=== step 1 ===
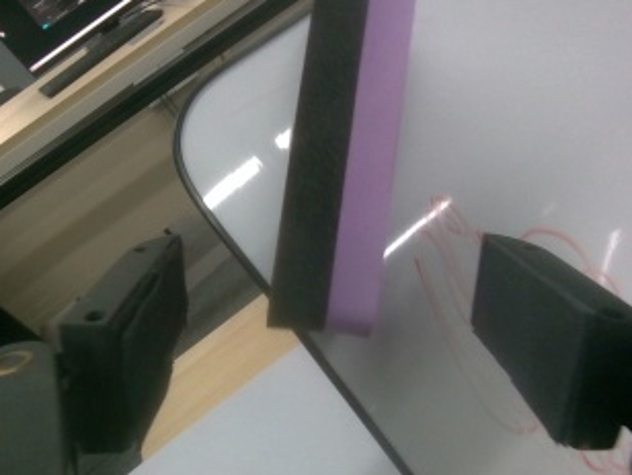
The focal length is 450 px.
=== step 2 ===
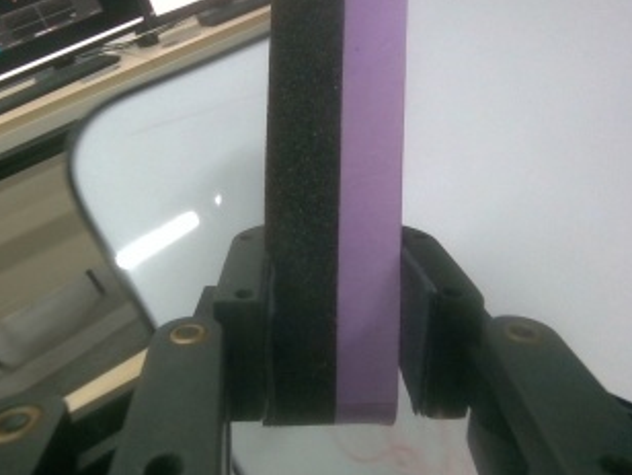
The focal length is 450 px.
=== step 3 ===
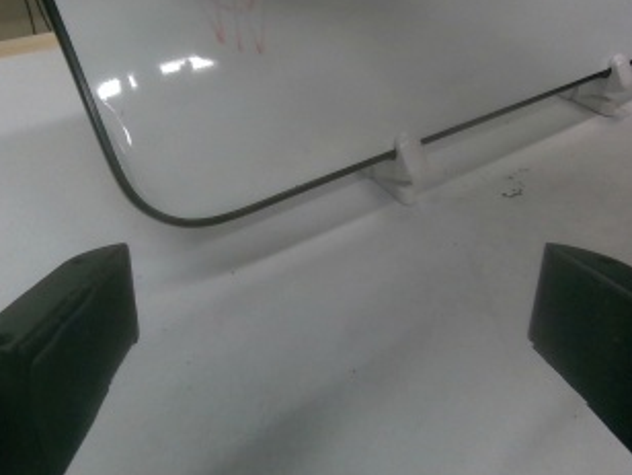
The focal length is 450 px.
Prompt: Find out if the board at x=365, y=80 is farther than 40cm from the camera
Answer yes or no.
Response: no

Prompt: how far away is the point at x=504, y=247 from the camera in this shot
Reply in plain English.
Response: 20.7cm from the camera.

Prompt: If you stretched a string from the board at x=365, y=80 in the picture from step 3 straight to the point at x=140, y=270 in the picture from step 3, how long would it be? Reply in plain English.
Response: Approximately 12.9cm.

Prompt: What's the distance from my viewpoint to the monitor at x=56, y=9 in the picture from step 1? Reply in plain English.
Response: Roughly 123.9cm.

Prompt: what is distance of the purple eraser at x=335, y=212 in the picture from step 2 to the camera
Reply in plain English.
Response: 8.6cm from the camera.

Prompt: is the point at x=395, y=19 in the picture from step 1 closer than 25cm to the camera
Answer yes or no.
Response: yes

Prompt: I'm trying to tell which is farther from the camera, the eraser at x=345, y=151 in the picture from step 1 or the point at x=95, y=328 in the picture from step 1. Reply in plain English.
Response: That would be the eraser at x=345, y=151 in the picture from step 1.

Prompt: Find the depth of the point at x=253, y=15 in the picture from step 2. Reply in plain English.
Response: It's about 139.2cm away.

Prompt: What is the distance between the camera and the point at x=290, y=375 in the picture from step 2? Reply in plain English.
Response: The point at x=290, y=375 in the picture from step 2 sits about 8.3cm away.

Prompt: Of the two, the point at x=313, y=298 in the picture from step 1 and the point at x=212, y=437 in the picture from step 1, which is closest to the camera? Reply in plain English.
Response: Closer: the point at x=313, y=298 in the picture from step 1

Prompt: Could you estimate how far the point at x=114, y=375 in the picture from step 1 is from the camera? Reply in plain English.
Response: I'd estimate 6.5cm.

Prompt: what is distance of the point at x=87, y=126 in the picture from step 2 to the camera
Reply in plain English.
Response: It's about 17.4cm away.

